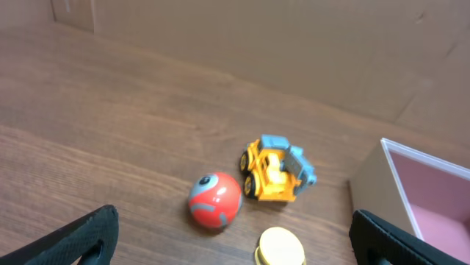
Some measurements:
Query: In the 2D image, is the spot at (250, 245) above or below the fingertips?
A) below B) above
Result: A)
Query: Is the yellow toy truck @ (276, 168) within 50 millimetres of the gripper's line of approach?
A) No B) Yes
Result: A)
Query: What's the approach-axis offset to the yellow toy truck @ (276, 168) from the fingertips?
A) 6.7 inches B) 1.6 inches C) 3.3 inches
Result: A)
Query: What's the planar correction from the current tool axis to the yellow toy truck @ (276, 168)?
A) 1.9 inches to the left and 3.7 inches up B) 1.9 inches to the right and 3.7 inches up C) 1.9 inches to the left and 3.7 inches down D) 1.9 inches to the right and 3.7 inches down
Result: D)
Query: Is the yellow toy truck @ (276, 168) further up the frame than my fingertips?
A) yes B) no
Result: A)
